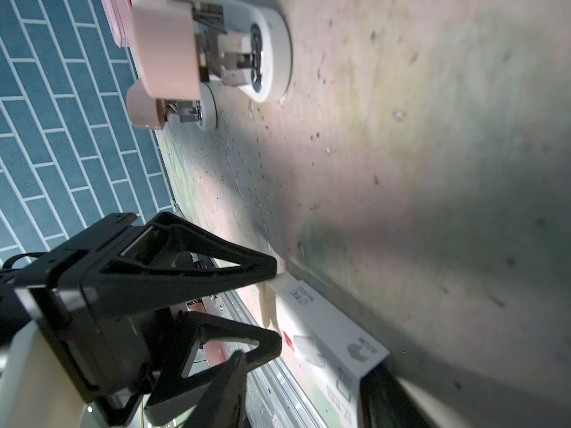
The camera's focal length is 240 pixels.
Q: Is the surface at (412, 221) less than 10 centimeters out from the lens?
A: yes
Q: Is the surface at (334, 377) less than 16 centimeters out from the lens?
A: yes
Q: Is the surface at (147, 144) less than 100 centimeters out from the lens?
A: yes
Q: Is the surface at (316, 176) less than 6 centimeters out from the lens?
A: no
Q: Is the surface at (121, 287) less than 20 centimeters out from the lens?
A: yes
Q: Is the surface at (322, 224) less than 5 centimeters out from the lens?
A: no
